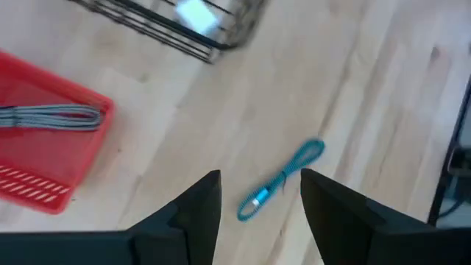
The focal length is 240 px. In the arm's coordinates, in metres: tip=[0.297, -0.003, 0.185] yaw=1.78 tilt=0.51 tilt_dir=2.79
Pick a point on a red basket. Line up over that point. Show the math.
Red basket: pixel (46, 155)
Spot straight below the gripper: (201, 163)
Gap right in the image ~ -0.166 m
Gap up in the image ~ 0.011 m
Image right, in the arm's axes = (cos(yaw), sin(yaw)) = (cos(1.78), sin(1.78)) = (-0.208, 0.978)
Image up, in the arm's axes = (-sin(yaw), cos(yaw)) = (-0.978, -0.208)
Move = gap right * image right + gap up * image up = -0.166 * (-0.208, 0.978) + 0.011 * (-0.978, -0.208) = (0.024, -0.165) m
Goal = tip + move = (0.297, -0.003) + (0.024, -0.165) = (0.321, -0.168) m
Length of the move = sqrt(0.024**2 + (-0.165)**2) = 0.167 m
Lined up to begin with (within 0.02 m)? 0.167 >= 0.02, so no
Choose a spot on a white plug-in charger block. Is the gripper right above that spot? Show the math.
White plug-in charger block: pixel (195, 14)
Spot straight below the gripper: (201, 163)
Gap right in the image ~ -0.013 m
Gap up in the image ~ 0.175 m
Image right, in the arm's axes = (cos(yaw), sin(yaw)) = (cos(1.78), sin(1.78)) = (-0.208, 0.978)
Image up, in the arm's axes = (-sin(yaw), cos(yaw)) = (-0.978, -0.208)
Move = gap right * image right + gap up * image up = -0.013 * (-0.208, 0.978) + 0.175 * (-0.978, -0.208) = (-0.168, -0.049) m
Goal = tip + move = (0.297, -0.003) + (-0.168, -0.049) = (0.129, -0.052) m
Length of the move = sqrt((-0.168)**2 + (-0.049)**2) = 0.175 m
Lined up (within 0.02 m)? 0.175 >= 0.02, so no
